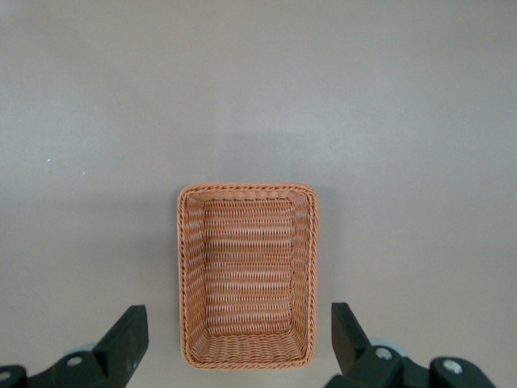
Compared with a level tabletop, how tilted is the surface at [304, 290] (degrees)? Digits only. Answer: 63
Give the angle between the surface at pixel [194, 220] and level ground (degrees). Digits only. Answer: 62
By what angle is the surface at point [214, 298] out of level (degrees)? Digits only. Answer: 0
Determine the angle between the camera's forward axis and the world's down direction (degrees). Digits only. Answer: 5
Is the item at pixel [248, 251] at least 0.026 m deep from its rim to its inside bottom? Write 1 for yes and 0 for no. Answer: 1
